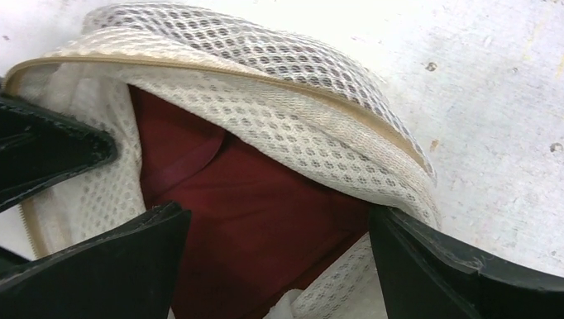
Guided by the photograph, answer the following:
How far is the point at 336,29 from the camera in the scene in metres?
0.201

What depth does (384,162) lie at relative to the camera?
0.125 metres

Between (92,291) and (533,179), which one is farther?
(533,179)

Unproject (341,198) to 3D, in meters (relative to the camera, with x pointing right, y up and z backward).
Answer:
(0.026, -0.017, -0.159)

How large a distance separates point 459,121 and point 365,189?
0.097 meters

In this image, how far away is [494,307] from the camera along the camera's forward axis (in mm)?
63

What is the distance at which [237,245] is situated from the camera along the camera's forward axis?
167 millimetres

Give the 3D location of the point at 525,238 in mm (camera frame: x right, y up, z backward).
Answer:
(129, -42, -186)

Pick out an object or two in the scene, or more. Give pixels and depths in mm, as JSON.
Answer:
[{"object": "red bra", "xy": [260, 207], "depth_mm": 167}]

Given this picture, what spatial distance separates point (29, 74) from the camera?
0.138m

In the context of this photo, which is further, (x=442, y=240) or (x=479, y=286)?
(x=442, y=240)

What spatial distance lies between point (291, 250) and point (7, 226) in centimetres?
18.7

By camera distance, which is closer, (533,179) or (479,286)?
(479,286)

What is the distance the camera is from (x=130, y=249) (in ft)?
0.317

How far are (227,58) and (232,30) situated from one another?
12 mm

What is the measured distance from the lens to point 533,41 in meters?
0.189

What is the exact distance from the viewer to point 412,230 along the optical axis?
106 millimetres

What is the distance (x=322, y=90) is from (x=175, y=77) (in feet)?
0.171
